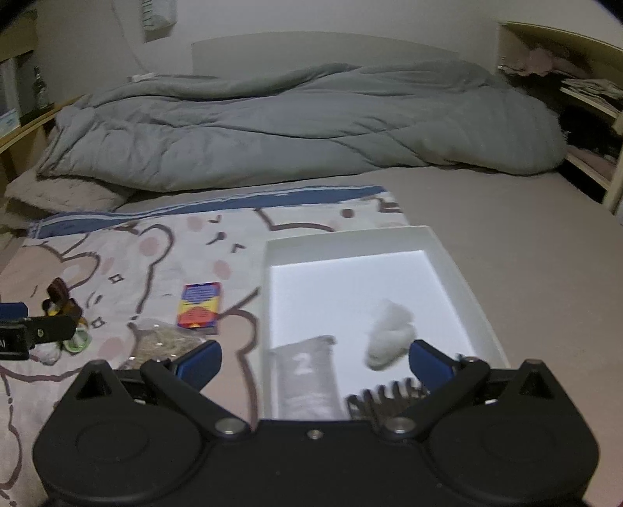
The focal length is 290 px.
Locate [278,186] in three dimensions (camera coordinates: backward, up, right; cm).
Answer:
(-68.4, 20.4, -9.6)

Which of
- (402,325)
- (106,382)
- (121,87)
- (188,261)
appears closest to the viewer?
(106,382)

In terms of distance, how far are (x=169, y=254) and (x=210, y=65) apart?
0.912 meters

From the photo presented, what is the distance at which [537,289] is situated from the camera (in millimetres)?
428

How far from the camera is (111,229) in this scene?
52.7cm

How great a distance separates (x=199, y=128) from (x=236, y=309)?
579mm

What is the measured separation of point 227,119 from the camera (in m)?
0.698

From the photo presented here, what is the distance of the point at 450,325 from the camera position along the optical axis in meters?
0.369

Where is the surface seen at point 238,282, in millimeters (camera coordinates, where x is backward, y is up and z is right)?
(-448, -20, -125)

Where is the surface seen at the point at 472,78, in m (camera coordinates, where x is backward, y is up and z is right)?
(-0.855, 0.773, 0.624)

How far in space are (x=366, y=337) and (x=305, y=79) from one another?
0.927m

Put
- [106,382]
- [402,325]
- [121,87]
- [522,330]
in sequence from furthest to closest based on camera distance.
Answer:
[121,87], [522,330], [402,325], [106,382]

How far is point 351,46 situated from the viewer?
3.023 ft

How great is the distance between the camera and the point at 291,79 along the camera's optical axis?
0.859 m

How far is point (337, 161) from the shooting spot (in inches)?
27.78

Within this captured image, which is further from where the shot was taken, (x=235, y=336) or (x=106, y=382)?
(x=235, y=336)

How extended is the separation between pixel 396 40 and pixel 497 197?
0.824 meters

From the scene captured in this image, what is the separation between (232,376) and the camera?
327 millimetres

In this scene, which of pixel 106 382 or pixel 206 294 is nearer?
pixel 106 382

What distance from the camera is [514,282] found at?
44.4cm

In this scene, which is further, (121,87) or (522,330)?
(121,87)

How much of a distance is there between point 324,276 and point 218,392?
0.761 ft

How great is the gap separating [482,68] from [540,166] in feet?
1.667
